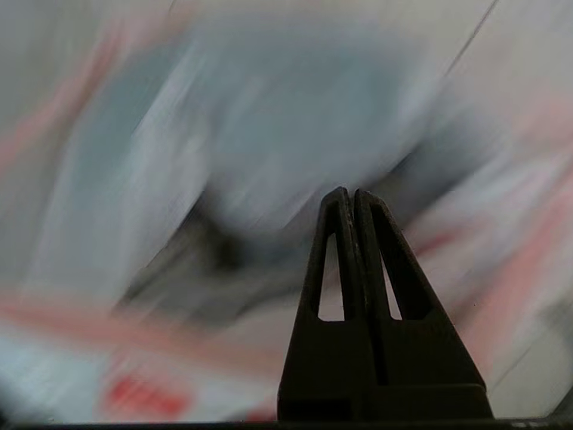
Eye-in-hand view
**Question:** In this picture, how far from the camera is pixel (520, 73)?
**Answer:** 39.2 cm

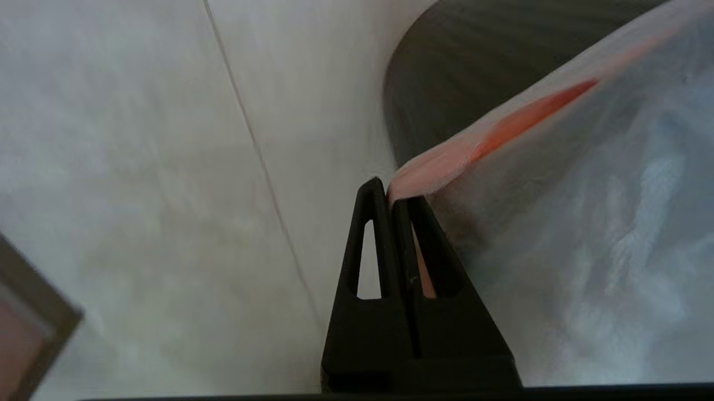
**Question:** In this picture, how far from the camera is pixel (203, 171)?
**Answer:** 37.9 cm

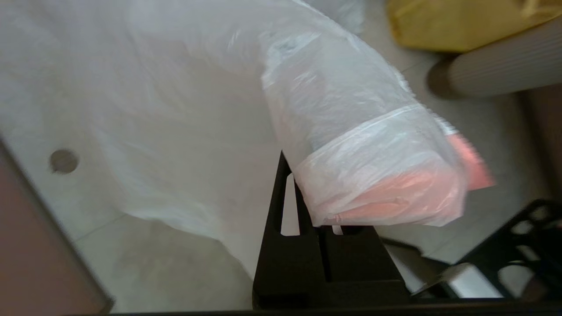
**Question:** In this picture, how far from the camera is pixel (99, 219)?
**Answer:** 71.4 cm

